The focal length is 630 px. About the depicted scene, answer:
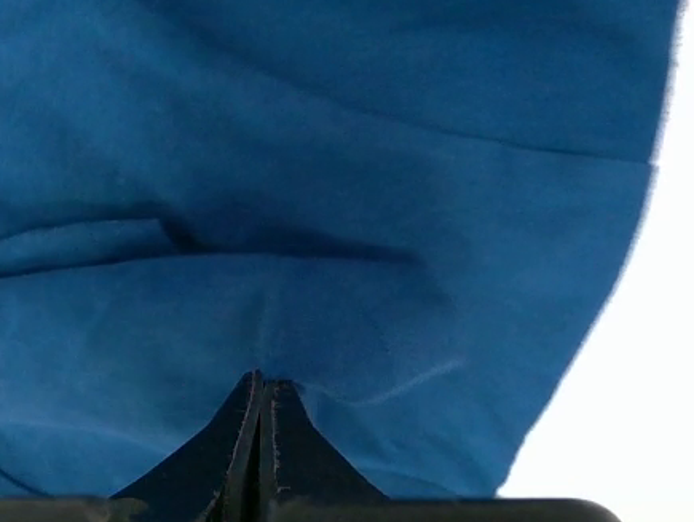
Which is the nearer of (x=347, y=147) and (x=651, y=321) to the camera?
(x=347, y=147)

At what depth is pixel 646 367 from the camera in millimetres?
184

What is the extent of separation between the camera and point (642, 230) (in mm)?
165

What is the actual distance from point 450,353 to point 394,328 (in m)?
0.019

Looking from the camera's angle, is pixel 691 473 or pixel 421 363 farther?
pixel 691 473

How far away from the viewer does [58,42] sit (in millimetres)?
146

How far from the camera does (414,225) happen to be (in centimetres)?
15.9

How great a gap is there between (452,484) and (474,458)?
0.013 meters

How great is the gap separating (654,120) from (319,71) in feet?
0.245

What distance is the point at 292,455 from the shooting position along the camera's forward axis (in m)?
0.091

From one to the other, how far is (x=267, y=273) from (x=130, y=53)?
0.201 ft

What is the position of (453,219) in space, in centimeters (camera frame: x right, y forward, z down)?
(2.6, 15.7, -1.0)

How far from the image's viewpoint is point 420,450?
198mm

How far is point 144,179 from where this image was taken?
0.527ft

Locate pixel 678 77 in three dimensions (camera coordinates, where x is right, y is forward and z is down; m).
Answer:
(0.073, 0.149, -0.040)

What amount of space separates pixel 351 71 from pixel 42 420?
0.449ft

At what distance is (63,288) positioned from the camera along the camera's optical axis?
6.58 inches

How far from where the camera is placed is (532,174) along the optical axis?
0.151 meters

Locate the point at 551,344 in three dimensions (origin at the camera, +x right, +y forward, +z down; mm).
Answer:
(55, 176, 23)

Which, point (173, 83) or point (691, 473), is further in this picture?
point (691, 473)

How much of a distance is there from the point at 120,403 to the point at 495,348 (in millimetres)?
106
